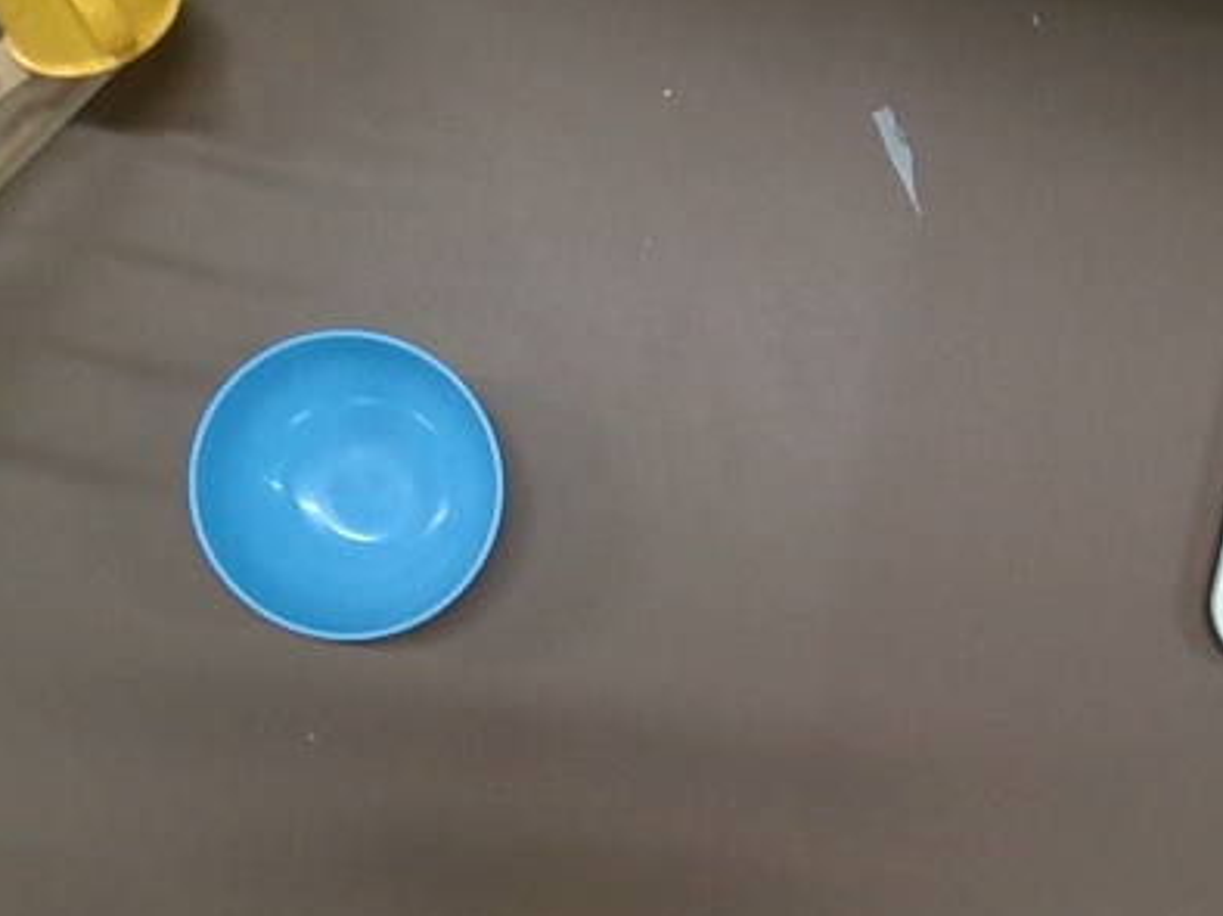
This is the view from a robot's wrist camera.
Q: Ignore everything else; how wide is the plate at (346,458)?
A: 135 mm
